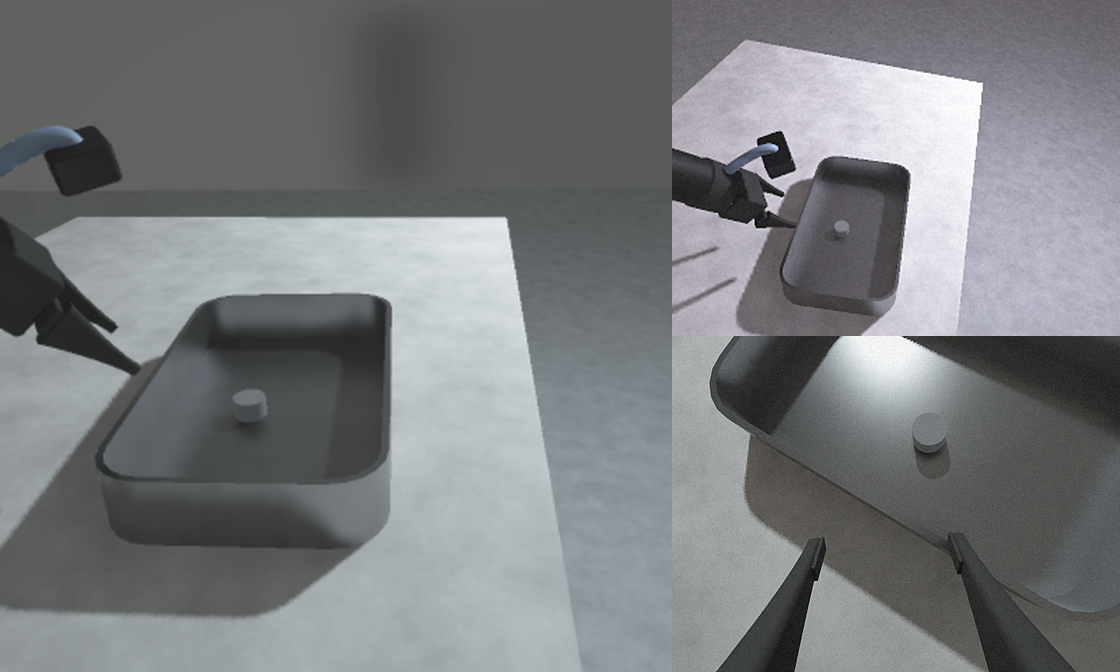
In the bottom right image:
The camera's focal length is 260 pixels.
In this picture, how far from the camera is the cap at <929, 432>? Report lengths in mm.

Roughly 196mm.

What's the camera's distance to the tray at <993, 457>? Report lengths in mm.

About 204mm from the camera.

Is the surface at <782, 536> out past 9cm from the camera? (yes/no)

yes

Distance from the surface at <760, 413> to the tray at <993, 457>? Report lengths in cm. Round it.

Somewhere around 20cm.

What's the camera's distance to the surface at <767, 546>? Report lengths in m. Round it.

The surface at <767, 546> sits about 0.21m away.

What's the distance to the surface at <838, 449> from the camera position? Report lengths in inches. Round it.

Depth: 9in.

